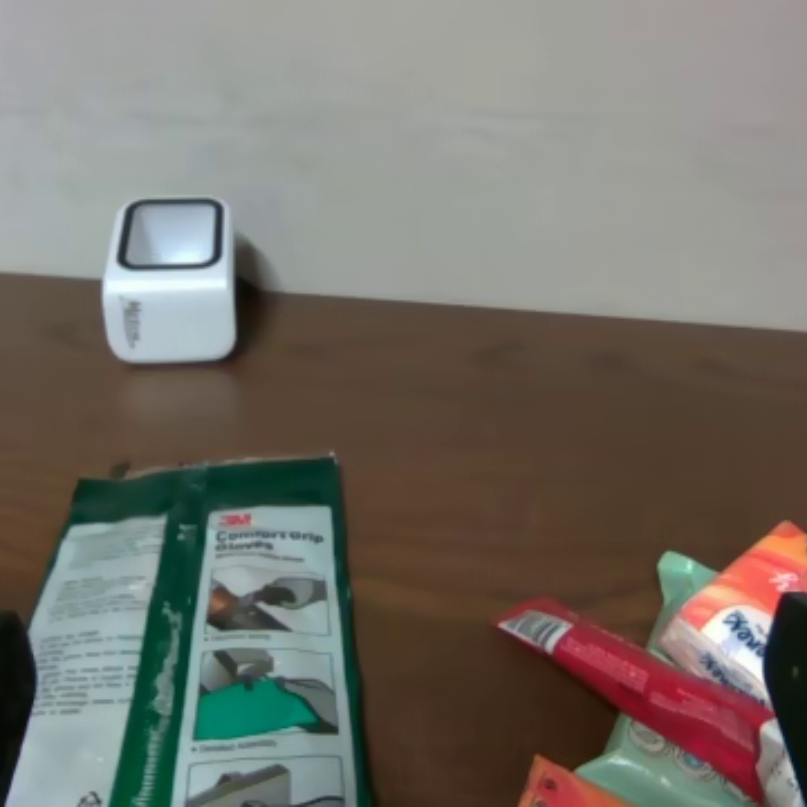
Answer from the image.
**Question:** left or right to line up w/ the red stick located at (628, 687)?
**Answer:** right

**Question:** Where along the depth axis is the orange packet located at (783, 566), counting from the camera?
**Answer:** 27.3 centimetres

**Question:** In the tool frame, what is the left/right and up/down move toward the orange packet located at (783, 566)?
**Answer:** 14.9 centimetres to the right, then 9.9 centimetres down

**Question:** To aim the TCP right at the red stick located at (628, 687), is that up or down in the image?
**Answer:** down

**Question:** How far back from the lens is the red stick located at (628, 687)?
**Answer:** 26.6 centimetres

